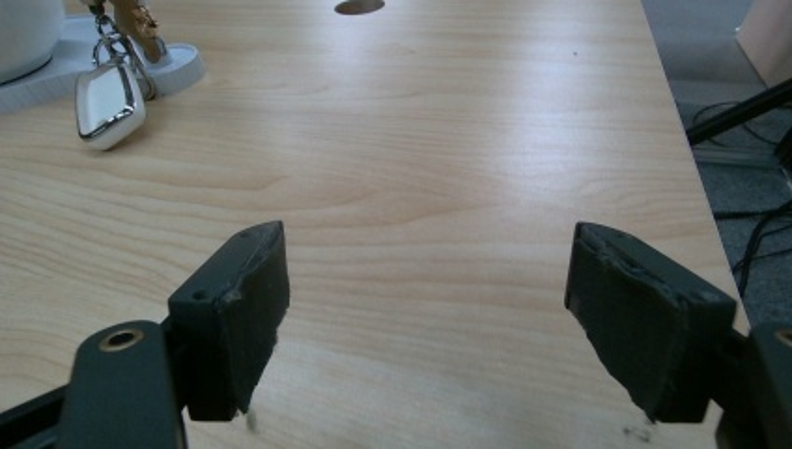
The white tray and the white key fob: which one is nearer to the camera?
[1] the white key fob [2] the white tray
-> 1
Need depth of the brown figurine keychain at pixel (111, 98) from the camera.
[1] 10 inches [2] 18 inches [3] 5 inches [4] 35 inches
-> 1
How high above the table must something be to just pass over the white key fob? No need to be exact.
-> 1 inch
